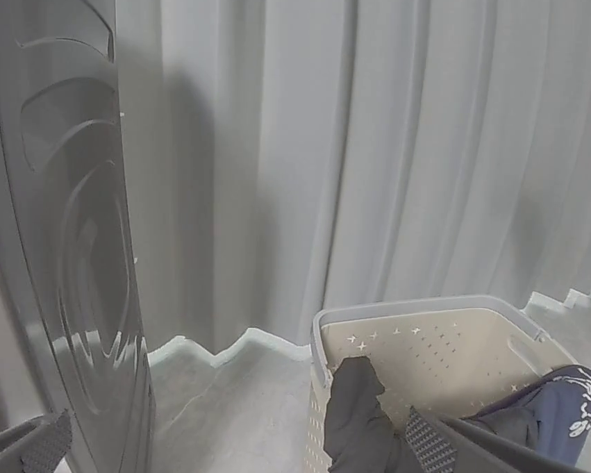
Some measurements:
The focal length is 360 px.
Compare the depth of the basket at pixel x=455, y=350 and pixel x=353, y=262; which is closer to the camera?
The basket at pixel x=455, y=350 is the nearer one.
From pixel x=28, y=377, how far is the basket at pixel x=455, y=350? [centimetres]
~68.3 centimetres
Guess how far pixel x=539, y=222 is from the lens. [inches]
It's about 42.3 inches away.
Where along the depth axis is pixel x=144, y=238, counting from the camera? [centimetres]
It's 72.3 centimetres away.
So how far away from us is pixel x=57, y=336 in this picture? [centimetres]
It's 22.7 centimetres away.
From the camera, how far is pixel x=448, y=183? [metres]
It's roughly 0.904 metres from the lens.
